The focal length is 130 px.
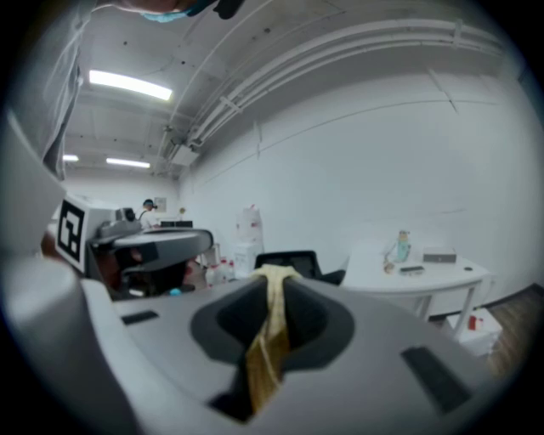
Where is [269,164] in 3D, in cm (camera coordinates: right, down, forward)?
(-9.5, -66.2, 165.4)

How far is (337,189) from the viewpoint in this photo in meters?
1.16

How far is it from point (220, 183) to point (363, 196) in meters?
2.35

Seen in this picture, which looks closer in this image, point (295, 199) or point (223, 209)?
point (295, 199)

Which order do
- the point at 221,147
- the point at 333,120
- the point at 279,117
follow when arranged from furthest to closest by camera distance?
1. the point at 221,147
2. the point at 279,117
3. the point at 333,120

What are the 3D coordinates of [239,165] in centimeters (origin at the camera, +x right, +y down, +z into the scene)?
(-61.7, -81.1, 202.6)

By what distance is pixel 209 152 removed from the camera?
2.75m

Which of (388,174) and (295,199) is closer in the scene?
(388,174)

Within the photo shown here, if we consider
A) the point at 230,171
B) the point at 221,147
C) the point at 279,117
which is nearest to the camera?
the point at 279,117

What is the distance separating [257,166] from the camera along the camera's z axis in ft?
5.85

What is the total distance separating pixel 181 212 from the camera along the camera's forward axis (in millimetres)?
2275

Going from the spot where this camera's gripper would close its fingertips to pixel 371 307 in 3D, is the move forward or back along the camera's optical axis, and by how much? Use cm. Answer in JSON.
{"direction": "back", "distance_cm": 5.8}

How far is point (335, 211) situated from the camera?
117.9cm

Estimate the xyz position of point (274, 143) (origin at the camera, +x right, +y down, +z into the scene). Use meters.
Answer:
(-0.027, -0.953, 1.603)

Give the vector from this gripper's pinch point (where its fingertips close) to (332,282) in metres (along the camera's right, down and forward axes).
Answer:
(0.248, 0.241, 0.374)

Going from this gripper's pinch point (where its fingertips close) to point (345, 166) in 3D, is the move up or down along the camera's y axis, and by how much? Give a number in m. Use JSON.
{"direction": "up", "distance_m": 0.511}

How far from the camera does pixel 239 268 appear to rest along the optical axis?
1576 mm

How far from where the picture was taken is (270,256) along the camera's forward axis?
0.57 metres

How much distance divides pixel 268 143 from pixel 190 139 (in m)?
1.81

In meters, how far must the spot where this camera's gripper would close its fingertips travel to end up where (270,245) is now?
1.59

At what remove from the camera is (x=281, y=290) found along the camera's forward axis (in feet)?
0.34

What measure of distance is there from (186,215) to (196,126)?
283.6 cm

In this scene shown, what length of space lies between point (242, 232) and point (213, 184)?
1556mm

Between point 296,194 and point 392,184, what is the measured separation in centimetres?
95.5

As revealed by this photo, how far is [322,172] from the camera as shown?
4.081ft

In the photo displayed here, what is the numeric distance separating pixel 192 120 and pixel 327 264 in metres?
3.54
